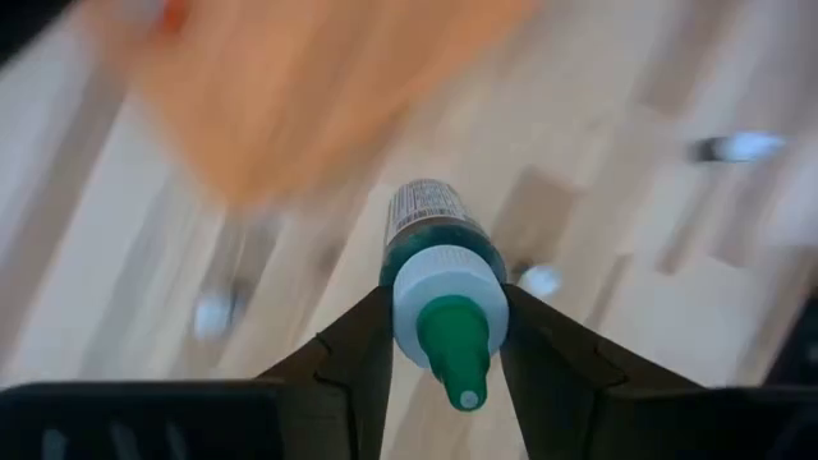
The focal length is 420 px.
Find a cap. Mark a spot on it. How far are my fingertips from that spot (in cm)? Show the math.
Where the fingertips would meet: pixel (450, 306), depth ≈ 11.0 cm
Cap: pixel (453, 325), depth ≈ 8.6 cm
Forward = object depth - fingertip depth = 8.6 - 11.0 = -2.4 cm
Right of the fingertips ≈ -0.2 cm
Down from the fingertips ≈ 0.0 cm
Distance = sqrt(forward^2 + right^2 + down^2) = sqrt((-2.4)^2 + (-0.2)^2 + 0.0^2) = 2.4 cm
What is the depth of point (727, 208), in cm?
29.9
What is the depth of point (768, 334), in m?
0.307
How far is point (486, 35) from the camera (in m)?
0.283
